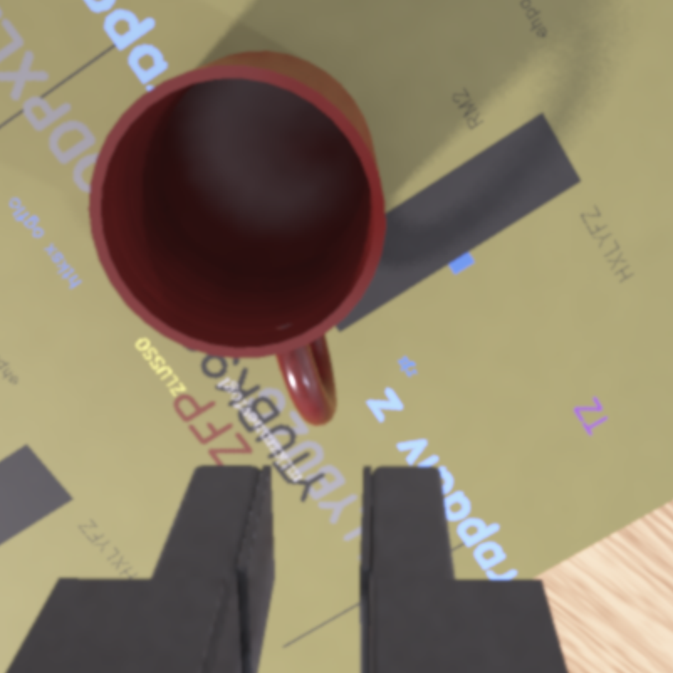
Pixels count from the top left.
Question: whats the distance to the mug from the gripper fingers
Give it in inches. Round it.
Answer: About 8 inches.

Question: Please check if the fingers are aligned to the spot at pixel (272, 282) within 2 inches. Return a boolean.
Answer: True

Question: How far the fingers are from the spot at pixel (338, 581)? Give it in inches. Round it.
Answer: About 9 inches.

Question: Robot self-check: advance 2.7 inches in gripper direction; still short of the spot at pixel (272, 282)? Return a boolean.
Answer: True

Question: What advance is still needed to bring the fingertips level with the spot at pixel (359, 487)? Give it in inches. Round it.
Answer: About 8 inches.

